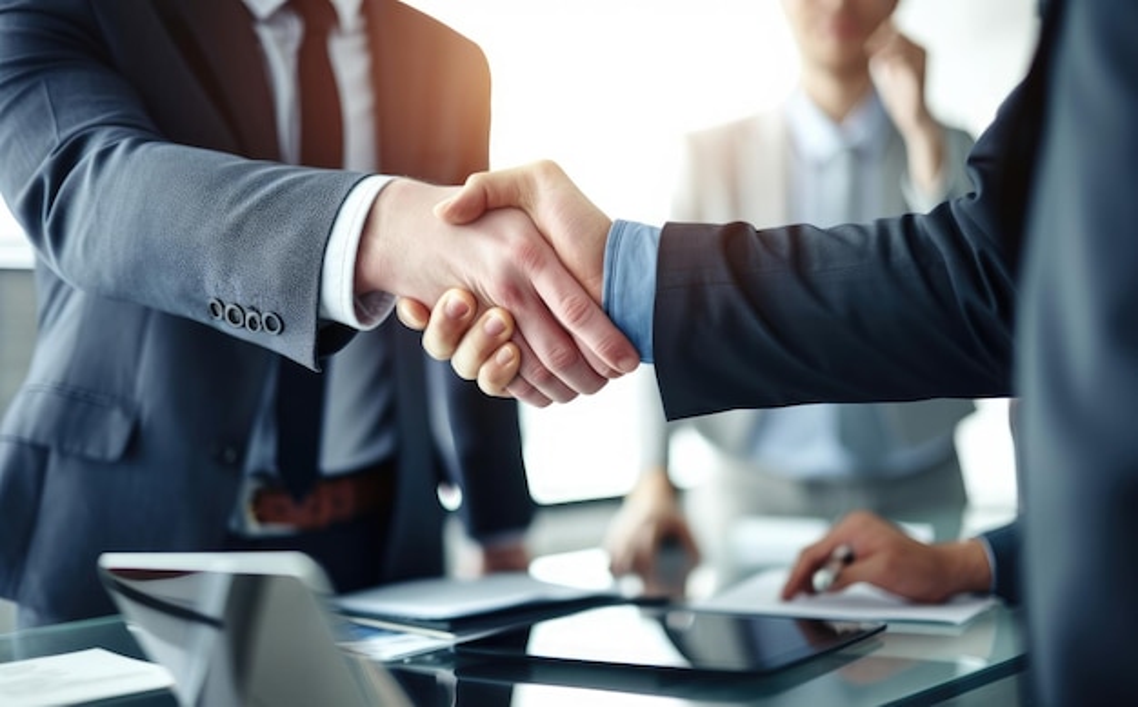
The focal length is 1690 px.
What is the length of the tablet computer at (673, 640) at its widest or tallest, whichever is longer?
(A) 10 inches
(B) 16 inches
A
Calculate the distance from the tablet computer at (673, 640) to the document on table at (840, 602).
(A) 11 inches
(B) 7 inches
B
